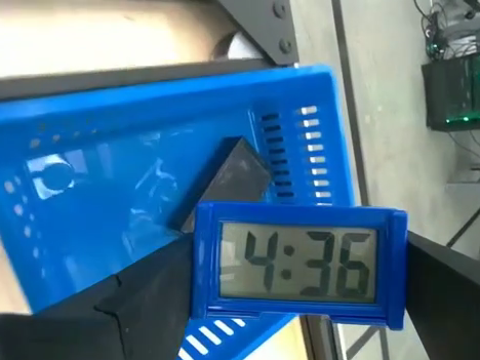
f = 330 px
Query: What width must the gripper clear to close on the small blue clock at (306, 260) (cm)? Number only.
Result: 2.9
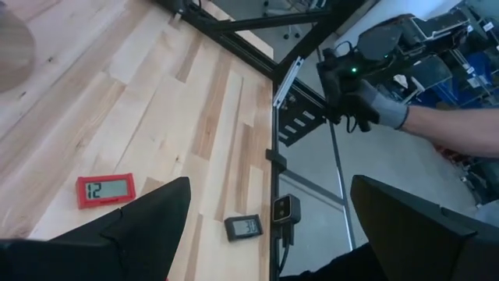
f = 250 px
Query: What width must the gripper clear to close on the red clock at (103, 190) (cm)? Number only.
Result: 3.7
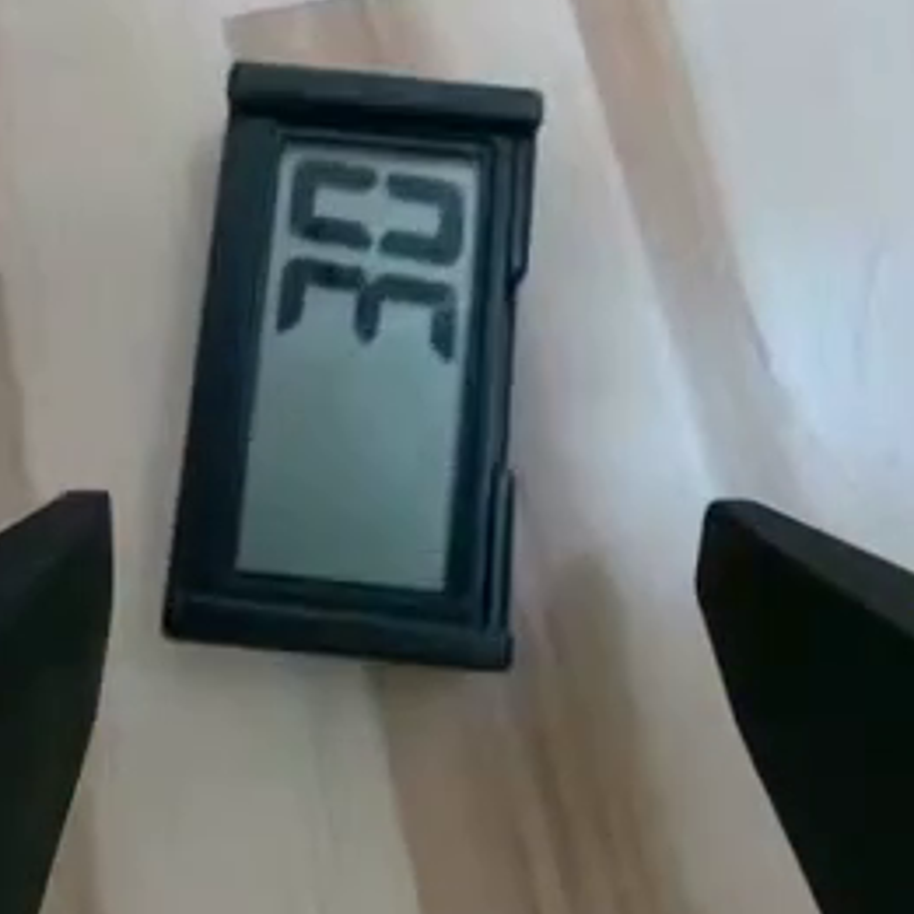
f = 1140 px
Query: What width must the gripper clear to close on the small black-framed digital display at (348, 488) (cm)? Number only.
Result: 3.4
